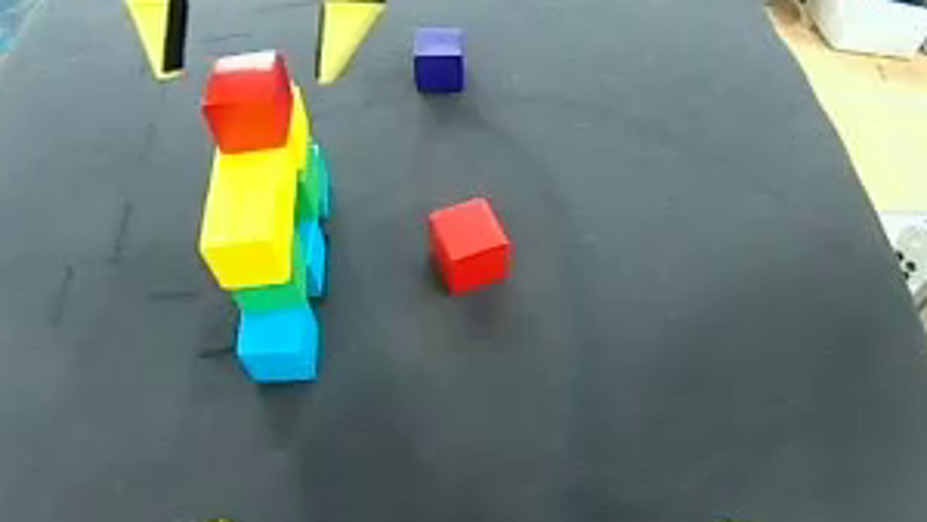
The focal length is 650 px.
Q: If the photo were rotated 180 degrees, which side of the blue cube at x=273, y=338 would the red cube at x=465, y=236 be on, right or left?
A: left
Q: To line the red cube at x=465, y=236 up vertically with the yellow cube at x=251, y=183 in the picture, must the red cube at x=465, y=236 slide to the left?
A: yes
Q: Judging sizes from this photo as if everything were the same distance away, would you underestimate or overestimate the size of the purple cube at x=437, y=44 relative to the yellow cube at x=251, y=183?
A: underestimate
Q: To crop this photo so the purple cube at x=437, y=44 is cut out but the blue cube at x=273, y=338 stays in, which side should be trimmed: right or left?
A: right
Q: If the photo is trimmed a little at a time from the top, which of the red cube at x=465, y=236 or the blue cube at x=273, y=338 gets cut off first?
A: the red cube
